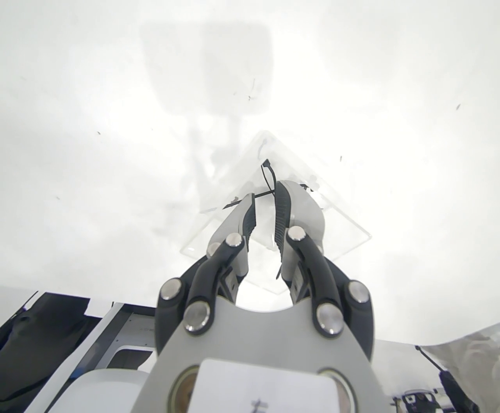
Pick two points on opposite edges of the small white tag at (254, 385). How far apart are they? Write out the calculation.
Physical span: about 3.4 cm
Endpoints: (195, 385), (335, 385)
Span in the image = 335 - 195 = 140 px
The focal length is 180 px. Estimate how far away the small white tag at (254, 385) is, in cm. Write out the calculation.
Distance from the camera = focal length * physical span / span in the image = 180 * 3.4 / 140 = 4.4 cm
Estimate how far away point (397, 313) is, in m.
0.272
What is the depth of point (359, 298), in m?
0.065
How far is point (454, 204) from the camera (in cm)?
15.7
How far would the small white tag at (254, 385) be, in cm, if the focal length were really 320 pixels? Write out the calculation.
Distance from the camera = focal length * physical span / span in the image = 320 * 3.4 / 140 = 7.8 cm
